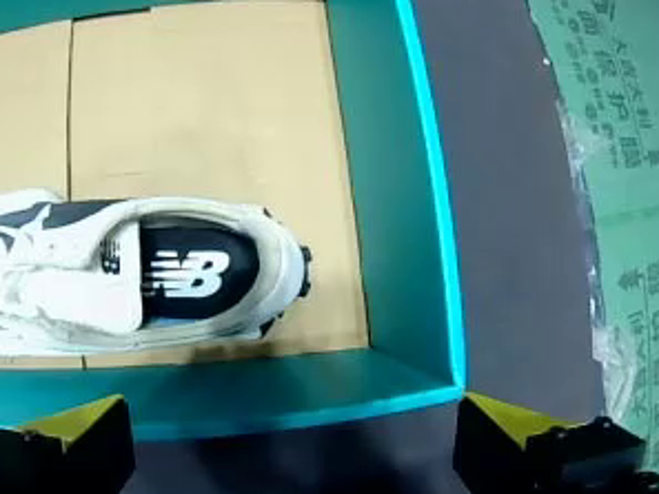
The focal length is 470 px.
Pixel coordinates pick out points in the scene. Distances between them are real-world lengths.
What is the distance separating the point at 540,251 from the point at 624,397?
1.28 m

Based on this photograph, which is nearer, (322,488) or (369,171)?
(369,171)

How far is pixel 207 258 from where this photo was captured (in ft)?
0.91

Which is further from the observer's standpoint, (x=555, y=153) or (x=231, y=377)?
(x=555, y=153)

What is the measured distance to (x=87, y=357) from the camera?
29.7 cm

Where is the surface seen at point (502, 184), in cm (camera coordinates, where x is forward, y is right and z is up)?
(38.4, 14.9, 5.3)

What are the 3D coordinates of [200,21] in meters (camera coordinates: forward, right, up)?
(0.332, -0.100, 0.180)

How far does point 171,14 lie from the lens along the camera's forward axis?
32.7cm

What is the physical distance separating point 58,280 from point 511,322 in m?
0.34

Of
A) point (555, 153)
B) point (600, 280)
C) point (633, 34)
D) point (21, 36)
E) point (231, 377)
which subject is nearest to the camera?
point (231, 377)

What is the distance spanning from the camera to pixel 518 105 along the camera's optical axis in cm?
39.6

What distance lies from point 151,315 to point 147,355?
5.7 cm

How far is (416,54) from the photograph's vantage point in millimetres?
223

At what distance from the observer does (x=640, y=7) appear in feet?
4.92

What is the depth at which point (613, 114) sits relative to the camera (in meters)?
1.38

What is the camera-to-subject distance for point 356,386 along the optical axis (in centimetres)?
23.4

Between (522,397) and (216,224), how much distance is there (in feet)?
0.98

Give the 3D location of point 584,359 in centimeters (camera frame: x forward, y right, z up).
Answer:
(39.2, 24.4, -10.8)

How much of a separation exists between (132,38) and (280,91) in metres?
0.13

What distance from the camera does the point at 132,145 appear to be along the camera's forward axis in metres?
0.32

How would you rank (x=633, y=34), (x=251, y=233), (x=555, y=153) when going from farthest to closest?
(x=633, y=34), (x=555, y=153), (x=251, y=233)

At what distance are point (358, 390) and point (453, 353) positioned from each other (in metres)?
0.05

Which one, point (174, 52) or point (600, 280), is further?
point (600, 280)
